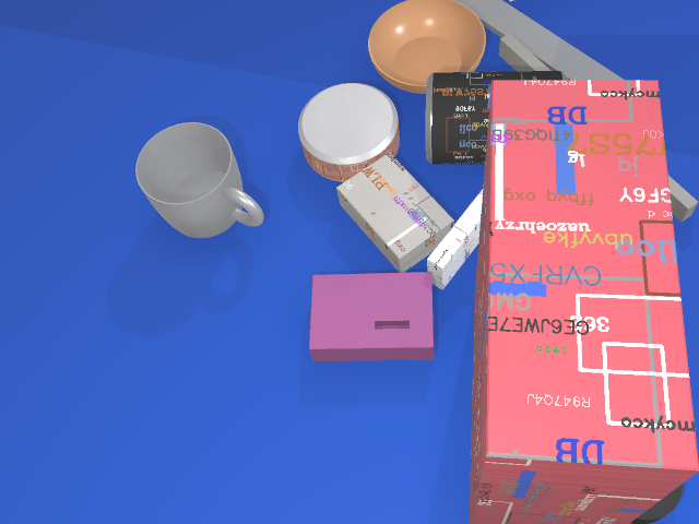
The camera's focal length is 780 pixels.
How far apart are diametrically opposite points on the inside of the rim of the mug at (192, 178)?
7.5 centimeters
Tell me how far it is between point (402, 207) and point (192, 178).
19.3 centimeters
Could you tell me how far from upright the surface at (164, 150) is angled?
2 degrees
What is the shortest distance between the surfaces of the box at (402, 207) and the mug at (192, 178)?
6.3 centimeters
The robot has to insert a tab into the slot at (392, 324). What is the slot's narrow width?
0.6 centimeters
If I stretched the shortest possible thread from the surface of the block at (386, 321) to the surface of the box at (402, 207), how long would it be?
1.1 centimeters
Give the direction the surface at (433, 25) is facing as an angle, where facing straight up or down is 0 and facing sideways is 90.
42 degrees
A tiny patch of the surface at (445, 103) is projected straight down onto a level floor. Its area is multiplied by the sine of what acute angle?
72 degrees
